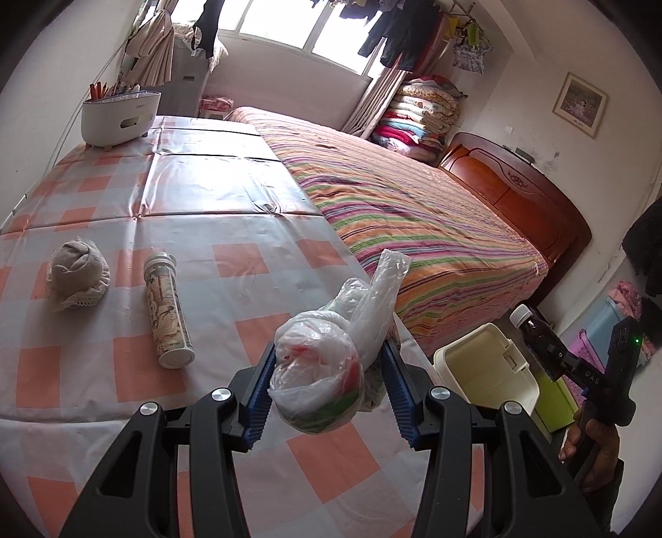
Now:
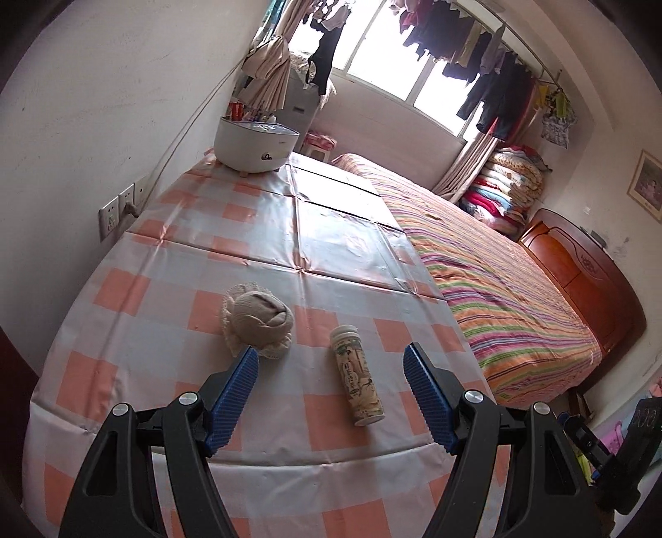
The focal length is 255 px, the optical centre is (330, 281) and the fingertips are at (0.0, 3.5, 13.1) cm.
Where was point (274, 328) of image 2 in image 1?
[76, 271]
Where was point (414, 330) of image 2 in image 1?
[268, 249]
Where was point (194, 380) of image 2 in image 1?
[30, 344]
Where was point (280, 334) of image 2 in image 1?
[87, 278]
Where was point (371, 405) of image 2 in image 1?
[167, 338]
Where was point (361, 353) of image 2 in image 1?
[167, 279]
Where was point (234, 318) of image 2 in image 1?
[52, 273]
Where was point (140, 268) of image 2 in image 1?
[6, 261]
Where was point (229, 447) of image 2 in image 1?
[51, 405]
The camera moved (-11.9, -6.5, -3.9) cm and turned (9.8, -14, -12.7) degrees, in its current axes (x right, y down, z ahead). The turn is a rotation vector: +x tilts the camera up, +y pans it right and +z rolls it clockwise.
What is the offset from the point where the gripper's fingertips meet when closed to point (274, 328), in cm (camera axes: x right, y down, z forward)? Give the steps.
In image 1: (76, 271)
Lens distortion: too large to triangulate
Depth ≈ 21.7 cm
Right of the camera ≈ -4.9 cm
Down from the camera ≈ 4.1 cm
From the fingertips = (right, down, depth) − fingertips = (-4.9, 4.1, 21.7) − (0.0, 3.5, 13.1) = (-4.9, 0.6, 8.6) cm
Between the fingers? no
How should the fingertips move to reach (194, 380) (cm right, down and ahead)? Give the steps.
In image 1: (30, 344)
Lens distortion: too large to triangulate
Depth ≈ 18.1 cm
Right of the camera ≈ -11.5 cm
Down from the camera ≈ 8.4 cm
From the fingertips = (right, down, depth) − fingertips = (-11.5, 8.4, 18.1) − (0.0, 3.5, 13.1) = (-11.5, 4.9, 5.0) cm
Between the fingers? no
